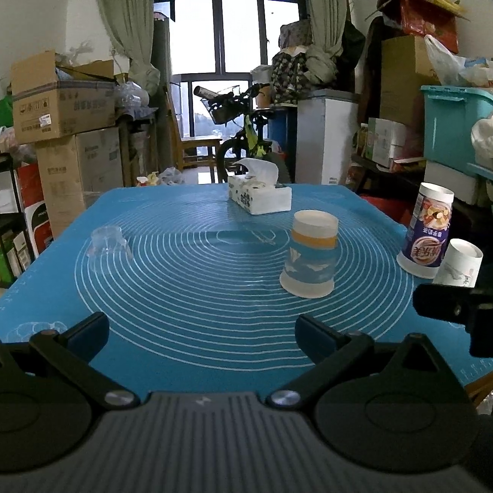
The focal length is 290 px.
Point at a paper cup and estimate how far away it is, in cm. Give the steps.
Pixel: (307, 276)
Opposite edges: (305, 298), (315, 210)
Apparent span = sqrt((315 - 305)^2 + (298 - 210)^2) = 89 px
Real span: about 9.2 cm
Distance = focal length * real span / apparent span = 290 * 9.2 / 89 = 30.0 cm
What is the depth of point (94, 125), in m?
1.035
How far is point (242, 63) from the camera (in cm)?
259.4
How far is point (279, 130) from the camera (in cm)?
216.7
